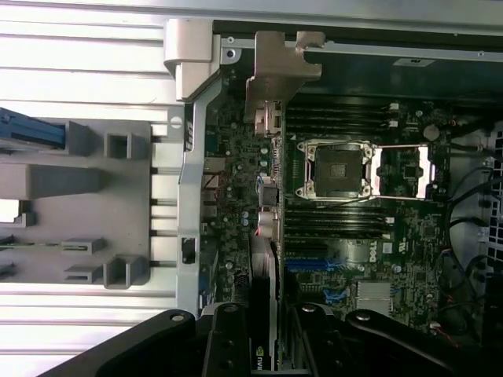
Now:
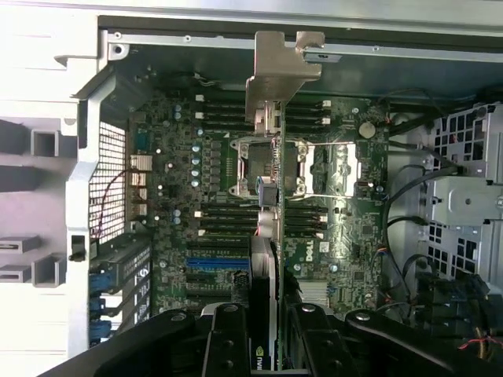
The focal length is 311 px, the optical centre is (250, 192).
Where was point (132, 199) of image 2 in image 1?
[203, 201]
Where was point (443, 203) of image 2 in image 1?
out of view
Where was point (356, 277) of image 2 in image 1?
[418, 278]
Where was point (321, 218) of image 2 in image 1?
[388, 220]
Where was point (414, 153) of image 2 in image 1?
[474, 155]
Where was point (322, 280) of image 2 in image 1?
[385, 281]
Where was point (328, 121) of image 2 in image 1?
[395, 124]
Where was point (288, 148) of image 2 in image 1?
[353, 151]
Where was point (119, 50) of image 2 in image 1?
[231, 54]
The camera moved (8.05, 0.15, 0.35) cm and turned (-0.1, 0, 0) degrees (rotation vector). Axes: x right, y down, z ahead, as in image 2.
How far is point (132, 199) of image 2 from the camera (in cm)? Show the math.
In image 1: (203, 201)
Lens distortion: small
Without the rotation = (203, 201) rotated by (0.1, 0, 0) degrees = (203, 200)
Parallax in x = 203 - 132 = 71 px
Pixels from centre = 203 - 250 = -47 px
Depth = (focal length * move right - pixels from centre * move ahead) / parallax = (311 * 8.05 - (-47) * 0.35) / 71 = (2503.55 - (-16.45)) / 71 = 2520 / 71 = 35.5 cm
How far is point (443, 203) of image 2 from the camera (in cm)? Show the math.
In image 1: out of view, so can't triangulate
Depth ≈ 30.3 cm
